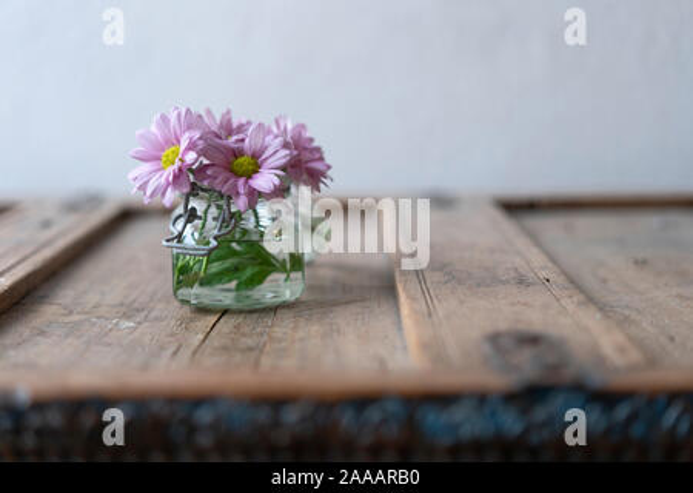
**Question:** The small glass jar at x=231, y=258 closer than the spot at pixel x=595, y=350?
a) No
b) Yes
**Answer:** a)

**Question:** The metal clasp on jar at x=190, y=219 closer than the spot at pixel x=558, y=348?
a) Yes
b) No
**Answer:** b)

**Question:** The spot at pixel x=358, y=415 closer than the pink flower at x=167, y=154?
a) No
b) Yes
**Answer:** b)

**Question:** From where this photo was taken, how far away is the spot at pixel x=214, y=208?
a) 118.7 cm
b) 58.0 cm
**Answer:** b)

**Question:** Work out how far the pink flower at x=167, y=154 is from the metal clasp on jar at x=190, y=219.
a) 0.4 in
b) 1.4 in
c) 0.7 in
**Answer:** b)

